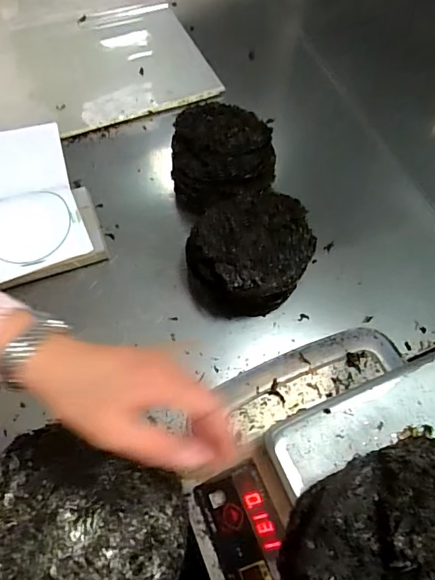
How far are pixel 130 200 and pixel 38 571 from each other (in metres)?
0.674

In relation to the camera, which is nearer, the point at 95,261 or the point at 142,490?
the point at 142,490

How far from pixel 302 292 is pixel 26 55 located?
2.920 ft

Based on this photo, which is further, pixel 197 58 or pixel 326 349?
pixel 197 58

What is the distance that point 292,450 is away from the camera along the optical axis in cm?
39.7

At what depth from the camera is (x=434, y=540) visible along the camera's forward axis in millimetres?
294

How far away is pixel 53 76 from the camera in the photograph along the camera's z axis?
106.5 centimetres

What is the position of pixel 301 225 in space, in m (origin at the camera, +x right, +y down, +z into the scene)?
(0.145, -0.111, 0.749)

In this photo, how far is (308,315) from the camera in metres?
0.775

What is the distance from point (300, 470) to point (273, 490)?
4.3cm

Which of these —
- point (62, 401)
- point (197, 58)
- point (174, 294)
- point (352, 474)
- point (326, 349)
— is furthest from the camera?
point (197, 58)

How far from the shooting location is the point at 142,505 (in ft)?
1.346

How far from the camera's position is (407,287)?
2.637ft

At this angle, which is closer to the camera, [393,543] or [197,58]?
[393,543]

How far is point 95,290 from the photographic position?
2.592 ft

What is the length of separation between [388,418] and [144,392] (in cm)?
25.6

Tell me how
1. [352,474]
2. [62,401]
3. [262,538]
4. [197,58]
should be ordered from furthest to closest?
[197,58], [262,538], [352,474], [62,401]

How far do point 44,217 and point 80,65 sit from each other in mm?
515

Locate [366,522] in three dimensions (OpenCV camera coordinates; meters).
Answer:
(0.108, 0.168, 0.314)

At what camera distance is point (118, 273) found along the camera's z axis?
814mm

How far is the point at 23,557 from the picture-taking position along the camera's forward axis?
14.63 inches

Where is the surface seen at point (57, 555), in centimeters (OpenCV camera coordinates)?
(-13.8, 23.0, 37.6)

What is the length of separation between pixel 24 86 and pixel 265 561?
112.1cm
